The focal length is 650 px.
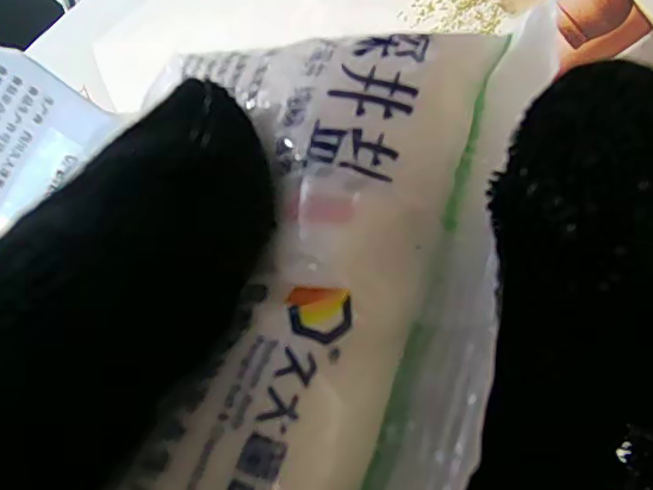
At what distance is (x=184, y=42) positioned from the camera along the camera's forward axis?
3.294 ft

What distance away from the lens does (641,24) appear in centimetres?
67.3

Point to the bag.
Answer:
(352, 329)

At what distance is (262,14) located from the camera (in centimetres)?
94.2

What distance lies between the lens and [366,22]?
0.852m

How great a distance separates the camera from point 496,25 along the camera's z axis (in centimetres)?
76.0

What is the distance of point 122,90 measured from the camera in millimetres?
1034

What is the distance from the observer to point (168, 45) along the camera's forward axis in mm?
1015
